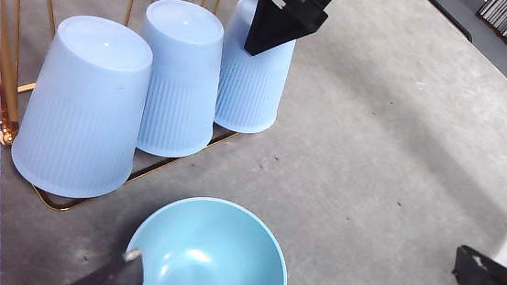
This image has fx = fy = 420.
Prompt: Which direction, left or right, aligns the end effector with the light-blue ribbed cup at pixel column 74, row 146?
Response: Left.

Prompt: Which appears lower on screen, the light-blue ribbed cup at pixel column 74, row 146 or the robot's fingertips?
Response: The robot's fingertips.

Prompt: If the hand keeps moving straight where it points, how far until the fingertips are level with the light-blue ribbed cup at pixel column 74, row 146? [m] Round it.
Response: About 0.16 m.

